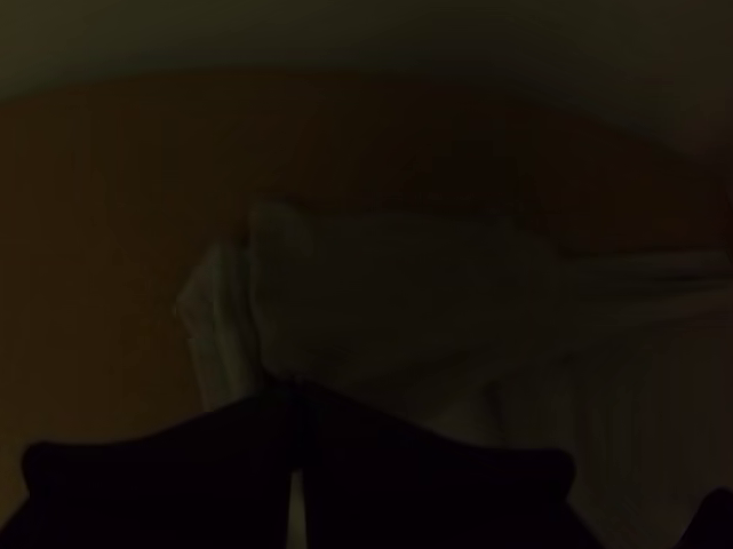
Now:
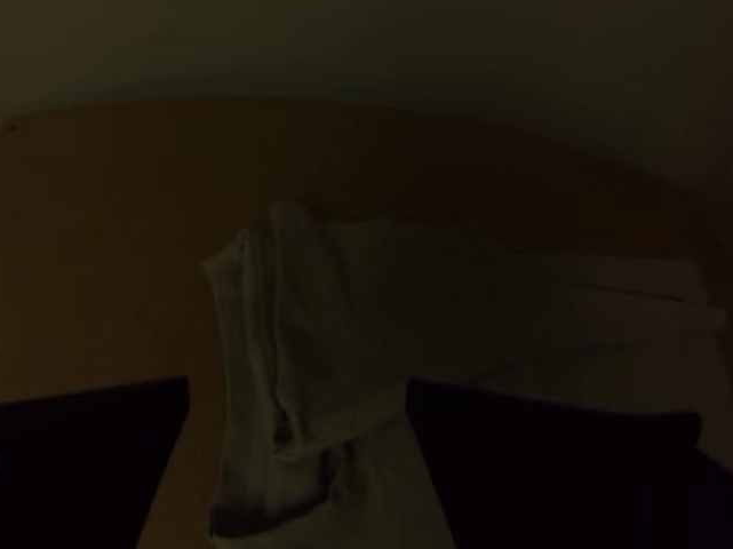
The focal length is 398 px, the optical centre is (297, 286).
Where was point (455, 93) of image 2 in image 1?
[478, 54]
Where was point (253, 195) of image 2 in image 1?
[236, 192]
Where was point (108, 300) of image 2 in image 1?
[64, 344]
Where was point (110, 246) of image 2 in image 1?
[64, 271]
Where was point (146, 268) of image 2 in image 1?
[107, 299]
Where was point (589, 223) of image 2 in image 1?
[627, 213]
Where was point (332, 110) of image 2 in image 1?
[333, 75]
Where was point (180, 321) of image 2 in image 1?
[149, 372]
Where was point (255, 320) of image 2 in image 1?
[240, 380]
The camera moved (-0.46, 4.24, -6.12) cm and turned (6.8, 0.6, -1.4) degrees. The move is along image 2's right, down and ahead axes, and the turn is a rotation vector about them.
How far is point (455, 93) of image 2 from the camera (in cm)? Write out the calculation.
Same point in image 1: (478, 54)
Lens distortion: too large to triangulate
Estimated depth ≈ 42.3 cm
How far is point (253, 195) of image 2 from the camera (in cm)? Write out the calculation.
Same point in image 1: (236, 192)
Lens distortion: small
Corrected for the turn = (236, 192) rotated by (-6.8, -0.6, 1.4) degrees = (235, 239)
Shift in y = 239 - 195 = 44 px
Pixels from centre = 239 - 286 = -47 px
Depth = (focal length * move down - pixels from centre * move ahead) / shift = (398 * 4.24 - (-47) * (-6.12)) / 44 = (1687.52 - 287.64) / 44 = 1399.88 / 44 = 31.8 cm
